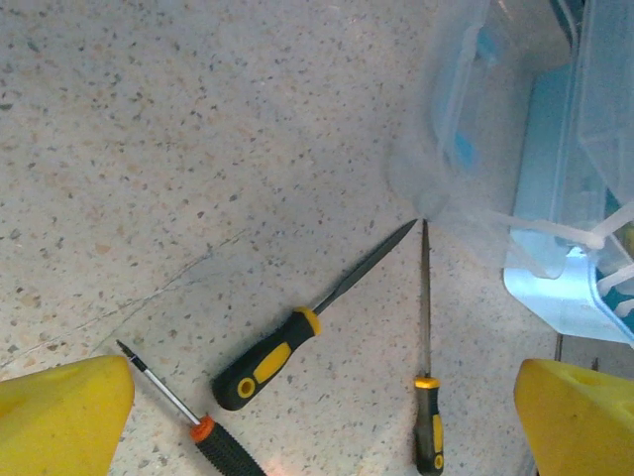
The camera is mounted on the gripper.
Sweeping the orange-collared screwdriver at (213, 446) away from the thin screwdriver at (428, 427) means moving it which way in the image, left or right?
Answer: left
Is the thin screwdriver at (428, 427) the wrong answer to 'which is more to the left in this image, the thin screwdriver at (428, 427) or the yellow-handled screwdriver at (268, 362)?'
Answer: yes
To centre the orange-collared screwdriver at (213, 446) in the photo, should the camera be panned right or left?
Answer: left
